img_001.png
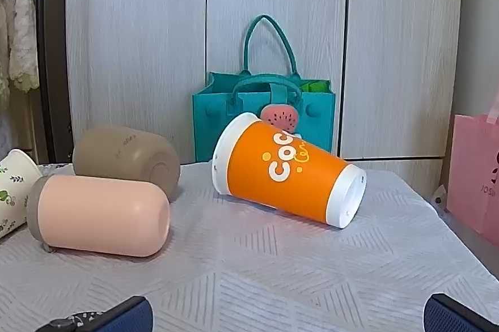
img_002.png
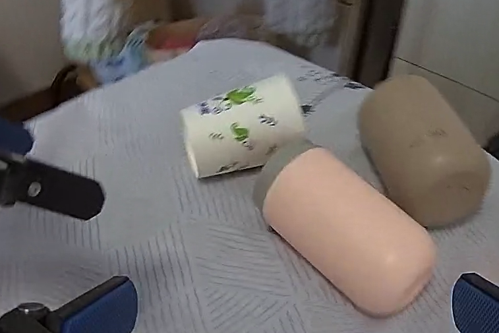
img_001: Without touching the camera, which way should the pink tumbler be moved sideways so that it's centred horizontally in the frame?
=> right
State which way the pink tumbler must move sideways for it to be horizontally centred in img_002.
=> left
